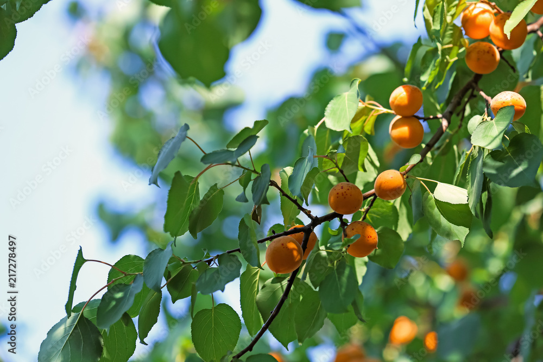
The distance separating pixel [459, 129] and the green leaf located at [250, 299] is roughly 35.4 centimetres.
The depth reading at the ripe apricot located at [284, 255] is 64.1 centimetres.
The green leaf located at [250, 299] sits 72.5 centimetres from the camera.
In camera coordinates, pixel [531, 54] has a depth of 87.6 centimetres.
